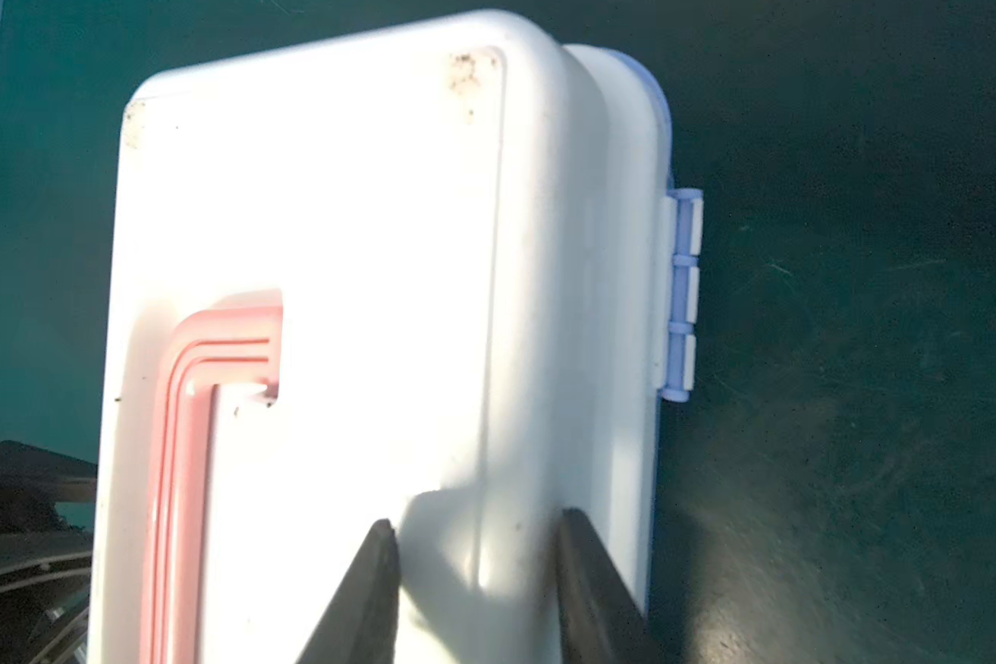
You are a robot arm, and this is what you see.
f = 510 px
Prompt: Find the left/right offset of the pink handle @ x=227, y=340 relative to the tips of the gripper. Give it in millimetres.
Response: Left 55 mm

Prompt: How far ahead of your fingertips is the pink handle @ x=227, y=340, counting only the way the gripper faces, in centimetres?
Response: 4 cm

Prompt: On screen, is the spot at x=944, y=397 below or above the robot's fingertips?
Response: Above

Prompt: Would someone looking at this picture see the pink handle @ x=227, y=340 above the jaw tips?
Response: Yes

